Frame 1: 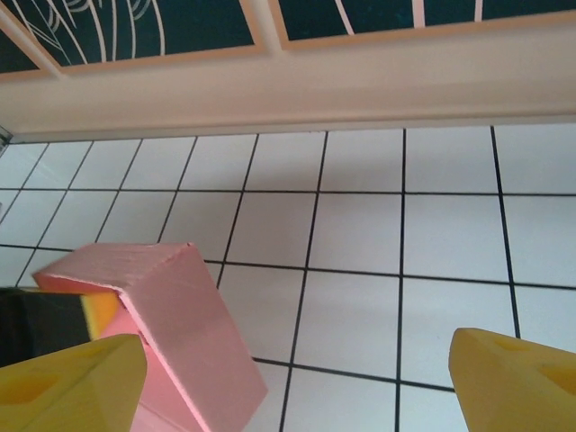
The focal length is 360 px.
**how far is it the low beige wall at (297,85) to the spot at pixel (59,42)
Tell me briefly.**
roughly 33.0 cm

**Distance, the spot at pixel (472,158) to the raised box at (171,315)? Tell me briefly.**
Around 37.9 cm.

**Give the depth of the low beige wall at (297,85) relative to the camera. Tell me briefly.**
Its depth is about 46.1 cm.

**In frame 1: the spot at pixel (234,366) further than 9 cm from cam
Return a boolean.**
True

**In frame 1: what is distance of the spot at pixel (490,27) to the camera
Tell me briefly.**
Around 35.6 cm.

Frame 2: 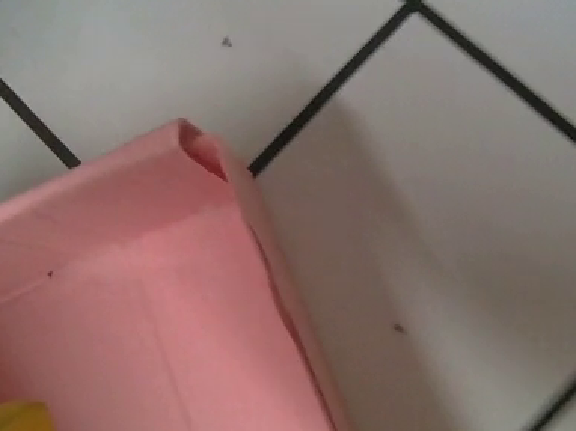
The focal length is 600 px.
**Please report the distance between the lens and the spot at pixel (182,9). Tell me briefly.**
About 17.7 cm.

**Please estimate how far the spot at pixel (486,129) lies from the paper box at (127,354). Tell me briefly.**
Best guess: 11.5 cm.

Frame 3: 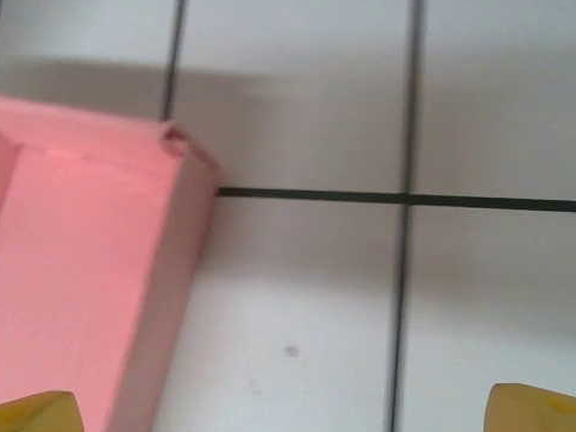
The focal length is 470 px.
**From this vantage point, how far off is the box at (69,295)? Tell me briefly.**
That's 19.3 cm.

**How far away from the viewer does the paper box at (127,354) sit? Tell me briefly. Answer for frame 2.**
Depth: 16.7 cm.

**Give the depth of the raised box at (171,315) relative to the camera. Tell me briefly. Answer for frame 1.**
Roughly 16.3 cm.

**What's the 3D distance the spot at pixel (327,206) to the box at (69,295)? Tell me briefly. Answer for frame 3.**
11.4 cm or so.

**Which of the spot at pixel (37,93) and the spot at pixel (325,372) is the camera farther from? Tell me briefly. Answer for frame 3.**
Farther: the spot at pixel (37,93)

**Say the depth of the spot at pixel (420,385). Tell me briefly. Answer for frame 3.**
Maybe 16.0 cm.

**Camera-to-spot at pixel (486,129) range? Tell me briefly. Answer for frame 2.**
15.6 cm, roughly.

